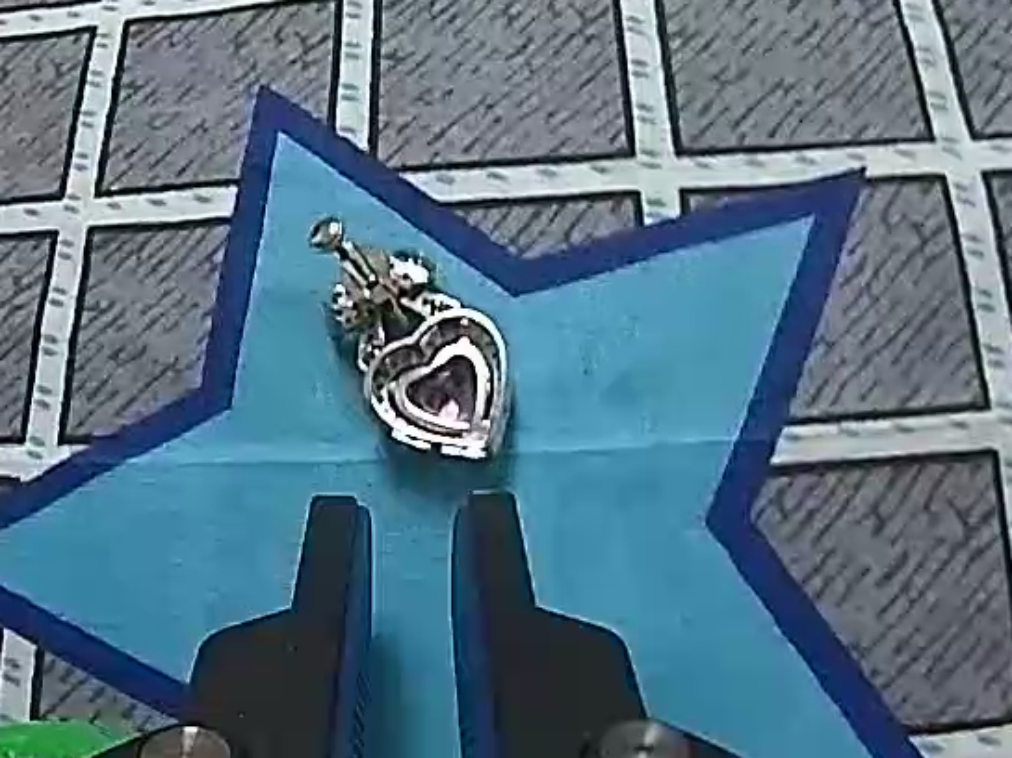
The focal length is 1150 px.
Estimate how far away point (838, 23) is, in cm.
15.9
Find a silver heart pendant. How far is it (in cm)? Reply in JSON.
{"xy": [435, 383], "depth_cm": 14.2}
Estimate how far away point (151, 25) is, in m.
0.185
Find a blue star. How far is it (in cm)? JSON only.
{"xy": [663, 350], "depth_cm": 14.2}
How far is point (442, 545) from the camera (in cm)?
13.6
